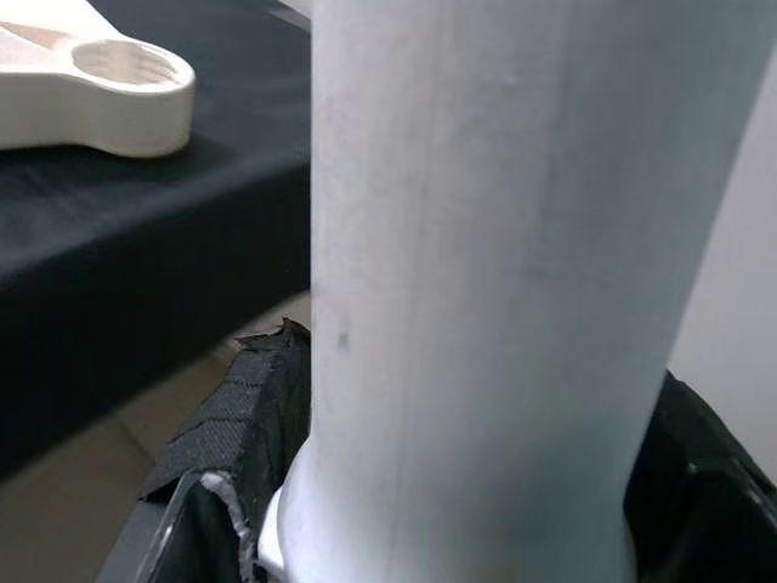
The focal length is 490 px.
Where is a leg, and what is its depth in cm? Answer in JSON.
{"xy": [511, 267], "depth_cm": 4.8}
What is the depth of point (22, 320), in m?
0.216
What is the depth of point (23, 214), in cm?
21.6
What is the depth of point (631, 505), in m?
0.067
